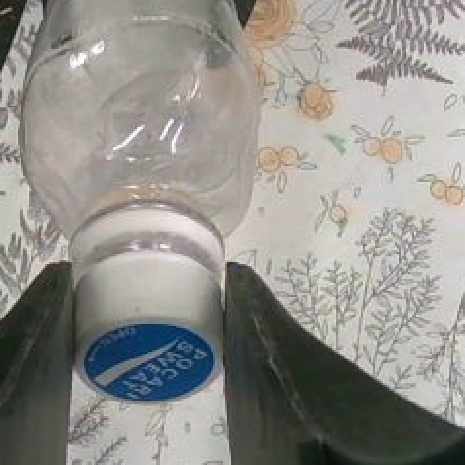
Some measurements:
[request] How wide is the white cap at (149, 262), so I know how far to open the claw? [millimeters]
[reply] 23
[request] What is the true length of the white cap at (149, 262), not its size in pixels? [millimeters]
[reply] 38
